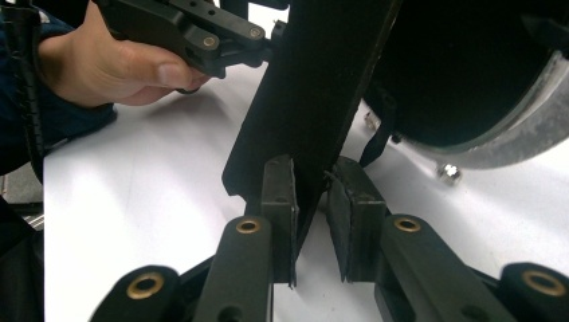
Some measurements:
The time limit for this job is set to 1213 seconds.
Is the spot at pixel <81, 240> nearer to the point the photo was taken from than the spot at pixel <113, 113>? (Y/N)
Y
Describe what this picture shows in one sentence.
Two black jaws reach toward a flat dark piece above a white surface, with a hand on a black device at the upper left and a round, dark-centred object with a grey rim at the right.
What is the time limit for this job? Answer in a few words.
1213 seconds
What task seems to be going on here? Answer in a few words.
Handling a flat dark piece
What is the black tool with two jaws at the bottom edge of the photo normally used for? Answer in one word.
Gripping
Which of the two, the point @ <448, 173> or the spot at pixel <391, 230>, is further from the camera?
the point @ <448, 173>
